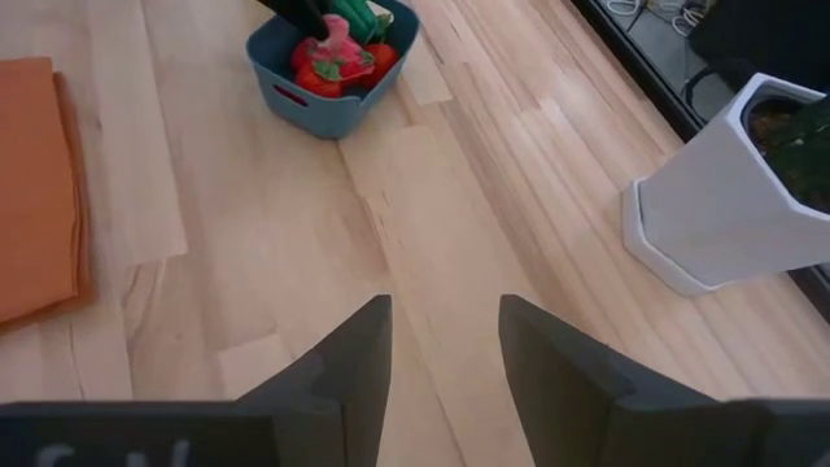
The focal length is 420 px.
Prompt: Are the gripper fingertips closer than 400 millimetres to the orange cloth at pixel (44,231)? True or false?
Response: True.

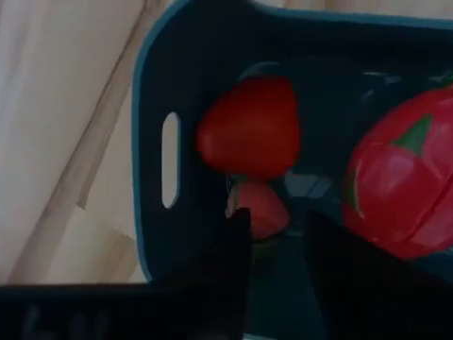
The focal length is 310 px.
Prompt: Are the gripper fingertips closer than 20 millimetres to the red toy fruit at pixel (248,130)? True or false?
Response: False.

